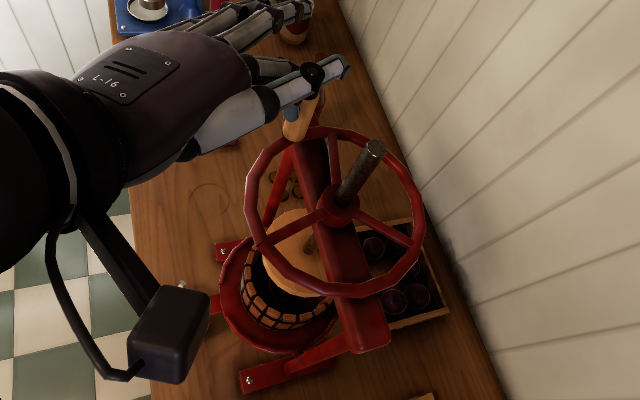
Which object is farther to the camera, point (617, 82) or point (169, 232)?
point (169, 232)

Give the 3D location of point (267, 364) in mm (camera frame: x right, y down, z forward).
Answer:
(-86, 269, 650)

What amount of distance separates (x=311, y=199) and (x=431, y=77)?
55.6 cm

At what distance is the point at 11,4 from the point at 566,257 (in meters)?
1.41

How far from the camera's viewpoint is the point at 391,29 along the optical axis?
92.1cm

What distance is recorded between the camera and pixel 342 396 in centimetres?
66.8

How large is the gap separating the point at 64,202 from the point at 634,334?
0.64 meters

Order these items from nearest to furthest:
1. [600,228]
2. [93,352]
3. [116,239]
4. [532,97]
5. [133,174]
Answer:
[93,352], [116,239], [133,174], [600,228], [532,97]

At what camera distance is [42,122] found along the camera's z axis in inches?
5.54

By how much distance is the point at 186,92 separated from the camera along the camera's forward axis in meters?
0.19

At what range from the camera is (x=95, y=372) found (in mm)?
1357

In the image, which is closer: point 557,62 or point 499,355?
point 557,62

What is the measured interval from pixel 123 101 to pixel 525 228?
642 mm

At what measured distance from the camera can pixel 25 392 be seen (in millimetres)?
1285

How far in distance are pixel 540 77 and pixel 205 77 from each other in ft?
1.83

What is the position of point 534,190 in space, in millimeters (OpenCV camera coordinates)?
(336, -15, 624)

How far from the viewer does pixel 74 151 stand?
14.3cm

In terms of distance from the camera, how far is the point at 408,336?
2.443 ft

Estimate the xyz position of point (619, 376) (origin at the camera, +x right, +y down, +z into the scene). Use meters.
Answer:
(0.407, 0.240, 0.541)

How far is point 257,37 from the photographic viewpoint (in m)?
0.25

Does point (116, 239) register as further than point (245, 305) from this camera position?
No

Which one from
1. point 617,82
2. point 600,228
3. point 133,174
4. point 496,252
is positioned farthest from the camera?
point 496,252

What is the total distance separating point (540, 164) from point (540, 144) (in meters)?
0.03
